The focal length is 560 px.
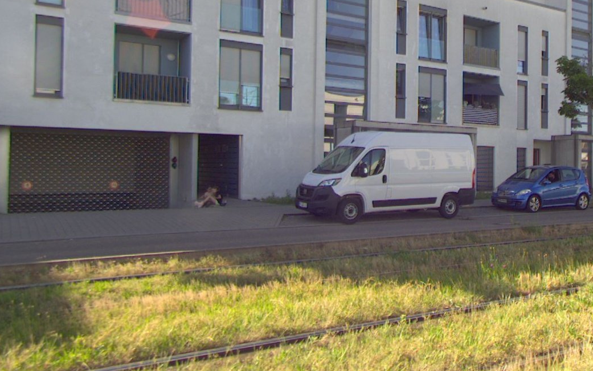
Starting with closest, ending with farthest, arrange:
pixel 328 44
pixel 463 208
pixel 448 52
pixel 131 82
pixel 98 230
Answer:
1. pixel 98 230
2. pixel 463 208
3. pixel 131 82
4. pixel 328 44
5. pixel 448 52

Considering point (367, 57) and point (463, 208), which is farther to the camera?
point (367, 57)

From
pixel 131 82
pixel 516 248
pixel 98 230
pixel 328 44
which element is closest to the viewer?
pixel 516 248

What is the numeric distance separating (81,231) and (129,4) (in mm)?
10435

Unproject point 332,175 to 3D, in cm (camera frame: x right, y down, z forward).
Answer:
(98, -26, 1497)

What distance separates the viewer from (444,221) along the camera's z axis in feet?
43.3

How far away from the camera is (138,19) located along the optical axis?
20235 mm

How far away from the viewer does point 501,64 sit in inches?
1080

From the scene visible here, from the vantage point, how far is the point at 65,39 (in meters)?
19.4

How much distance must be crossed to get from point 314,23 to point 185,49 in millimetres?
5257

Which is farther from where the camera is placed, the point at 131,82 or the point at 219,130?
the point at 219,130

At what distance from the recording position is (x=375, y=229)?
11677mm

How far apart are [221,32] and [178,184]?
229 inches

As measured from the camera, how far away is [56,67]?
19446mm

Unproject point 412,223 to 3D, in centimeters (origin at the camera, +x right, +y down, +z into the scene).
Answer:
(270, 86, 1288)

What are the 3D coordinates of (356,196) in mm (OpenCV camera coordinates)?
(1686, 282, 15488)

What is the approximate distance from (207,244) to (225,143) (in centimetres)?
1448

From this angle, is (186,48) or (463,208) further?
(186,48)

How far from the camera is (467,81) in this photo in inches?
1056

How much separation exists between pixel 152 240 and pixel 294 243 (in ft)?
8.54

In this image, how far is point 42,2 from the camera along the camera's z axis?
19041mm

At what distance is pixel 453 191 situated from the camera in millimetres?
16732

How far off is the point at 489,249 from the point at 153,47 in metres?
16.7
